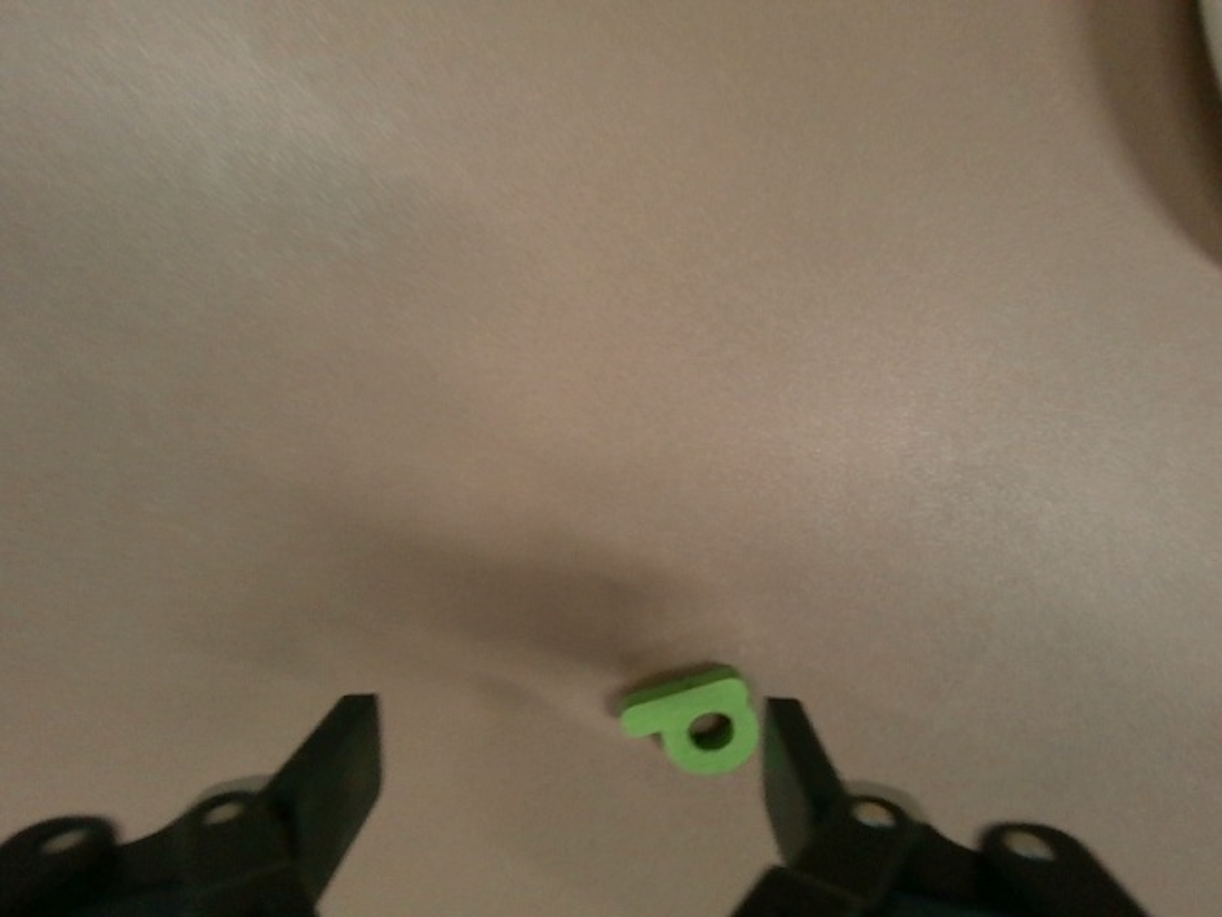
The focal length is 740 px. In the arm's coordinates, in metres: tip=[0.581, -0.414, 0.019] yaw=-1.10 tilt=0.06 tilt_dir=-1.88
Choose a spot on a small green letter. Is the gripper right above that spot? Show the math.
Small green letter: at (663, 711)
Spot straight below the gripper: (572, 699)
Gap right in the image ≈ 0.022 m
Gap up in the image ≈ 0.000 m
Image right, in the arm's axes = (cos(yaw), sin(yaw)) = (cos(-1.10), sin(-1.10)) = (0.454, -0.891)
Image up, in the arm's axes = (-sin(yaw), cos(yaw)) = (0.891, 0.454)
Move = gap right * image right + gap up * image up = 0.022 * (0.454, -0.891) + 0.000 * (0.891, 0.454) = (0.010, -0.020) m
New position = tip + move = (0.581, -0.414) + (0.010, -0.020) = (0.591, -0.434) m
Length of the move = sqrt(0.010^2 + (-0.020)^2) = 0.022 m
Lined up (within 0.02 m)? 0.022 >= 0.02, so no
